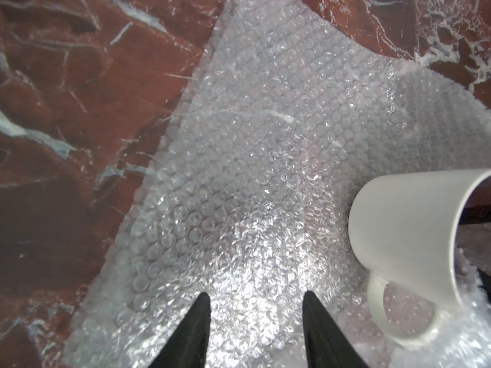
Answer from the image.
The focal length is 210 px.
Distance from the claw tips to the bubble wrap at (x=303, y=115) is estimated at 14.2 cm.
Compared with the jaws, the white mug at (x=407, y=208) is off to the right.
Along where the gripper points, the separation between its tips and the white mug at (x=407, y=208) is 4.6 cm.
